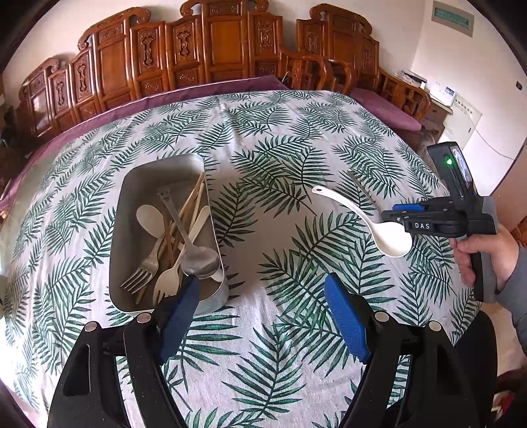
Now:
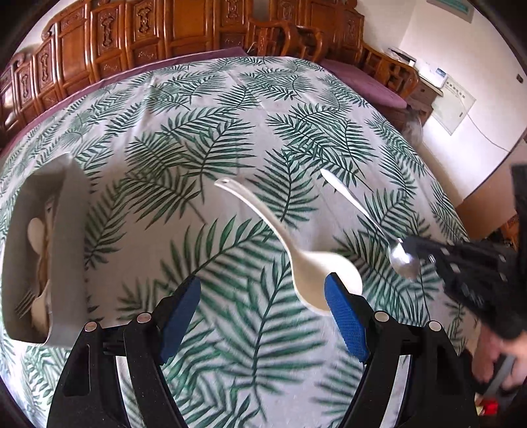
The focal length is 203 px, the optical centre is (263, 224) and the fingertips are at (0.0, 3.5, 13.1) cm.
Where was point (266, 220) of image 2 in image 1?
[353, 212]
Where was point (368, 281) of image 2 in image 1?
[410, 251]
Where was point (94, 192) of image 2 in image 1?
[211, 190]
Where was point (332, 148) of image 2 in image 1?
[377, 170]
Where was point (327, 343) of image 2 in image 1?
[395, 286]
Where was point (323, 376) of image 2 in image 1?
[396, 307]
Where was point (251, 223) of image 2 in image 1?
[342, 215]
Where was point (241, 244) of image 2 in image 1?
[340, 227]
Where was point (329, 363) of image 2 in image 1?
[398, 299]
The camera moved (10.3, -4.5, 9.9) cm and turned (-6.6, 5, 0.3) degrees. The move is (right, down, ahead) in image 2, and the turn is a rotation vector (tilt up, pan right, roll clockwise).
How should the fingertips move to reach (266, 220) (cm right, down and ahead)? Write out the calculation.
Match in image 1: (353, 212)
Lens distortion: too large to triangulate
Estimated depth ≈ 18.8 cm
Right of the camera = (x - centre x) * depth / focal length = (266 - 263) * 18.8 / 203 = 0.3 cm
Down from the camera = (y - centre y) * depth / focal length = (220 - 224) * 18.8 / 203 = -0.4 cm
From the fingertips = (right, down, depth) - fingertips = (0.3, -0.4, 18.8) - (0.0, 3.5, 13.1) = (0.3, -3.9, 5.7) cm
If I closed now, would that point be between the fingertips? no
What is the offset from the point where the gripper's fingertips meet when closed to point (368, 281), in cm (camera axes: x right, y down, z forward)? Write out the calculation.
Match in image 1: (410, 251)
Lens distortion: noticeable, but triangulation still works here
With the camera's turn undone = (410, 251) rotated by (6.6, -5, -0.3) degrees = (384, 226)
Parallax in y = 226 - 281 = -55 px
Pixels from centre = 226 - 224 = 2 px
Depth = (focal length * move down - pixels from centre * move ahead) / parallax = (203 * (-4.5) - 2 * 9.9) / (-55) = (-913.5 - 19.8) / (-55) = -933.3 / (-55) = 17.0 cm
Right of the camera ≈ 10.0 cm
Down from the camera ≈ 5.5 cm
From the fingertips = (right, down, depth) - fingertips = (10.0, 5.5, 17.0) - (0.0, 3.5, 13.1) = (10.0, 2.0, 3.9) cm
If I closed now, would that point be between the fingertips? no
